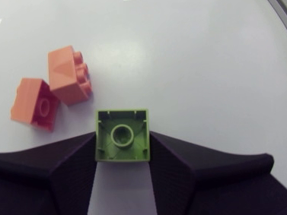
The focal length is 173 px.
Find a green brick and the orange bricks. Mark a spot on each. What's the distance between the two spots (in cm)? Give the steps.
Green brick: pixel (123, 133), depth ≈ 10.4 cm
Orange bricks: pixel (68, 74), depth ≈ 10.6 cm
Offset across the image ≈ 5.0 cm
Depth offset = 10.6 - 10.4 = 0.2 cm
Distance = √(offset across the image² + depth offset²) = √(5.0² + 0.2²) = 5.0 cm
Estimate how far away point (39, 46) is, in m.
0.161
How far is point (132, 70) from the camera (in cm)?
13.9
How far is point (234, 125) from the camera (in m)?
0.112
